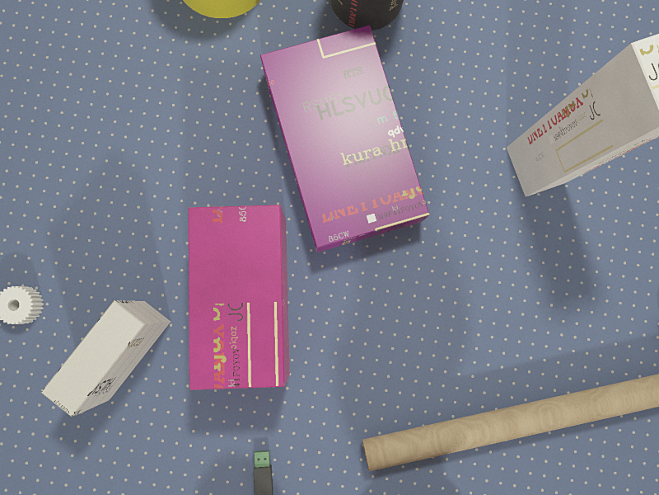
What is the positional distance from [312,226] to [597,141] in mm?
210

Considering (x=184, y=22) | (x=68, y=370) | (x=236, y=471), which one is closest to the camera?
(x=68, y=370)

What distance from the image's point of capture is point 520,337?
0.48m

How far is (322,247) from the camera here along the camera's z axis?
454mm

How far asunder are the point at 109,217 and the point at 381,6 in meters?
0.29

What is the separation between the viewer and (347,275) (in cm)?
47.9

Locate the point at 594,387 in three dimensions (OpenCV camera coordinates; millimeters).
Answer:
(224, 118, 474)

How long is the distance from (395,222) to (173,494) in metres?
0.28

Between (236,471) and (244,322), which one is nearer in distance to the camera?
(244,322)

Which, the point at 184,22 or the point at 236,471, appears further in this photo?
the point at 184,22

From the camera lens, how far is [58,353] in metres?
0.47

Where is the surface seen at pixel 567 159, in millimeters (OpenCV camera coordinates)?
(169, -63, 400)

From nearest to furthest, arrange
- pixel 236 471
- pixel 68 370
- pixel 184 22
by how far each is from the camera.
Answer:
1. pixel 68 370
2. pixel 236 471
3. pixel 184 22

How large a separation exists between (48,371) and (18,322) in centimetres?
4.7

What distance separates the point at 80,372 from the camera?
0.40 metres

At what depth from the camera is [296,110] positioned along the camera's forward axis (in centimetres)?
45.4

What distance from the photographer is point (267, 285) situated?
403 millimetres

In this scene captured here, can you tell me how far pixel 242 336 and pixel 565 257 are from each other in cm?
28.5

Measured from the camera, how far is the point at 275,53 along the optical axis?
18.05 inches

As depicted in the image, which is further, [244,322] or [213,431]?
[213,431]

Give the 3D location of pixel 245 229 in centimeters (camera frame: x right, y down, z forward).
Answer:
(-6.1, -1.3, 40.6)

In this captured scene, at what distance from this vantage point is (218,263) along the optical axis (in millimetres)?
403

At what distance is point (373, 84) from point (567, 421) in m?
0.31
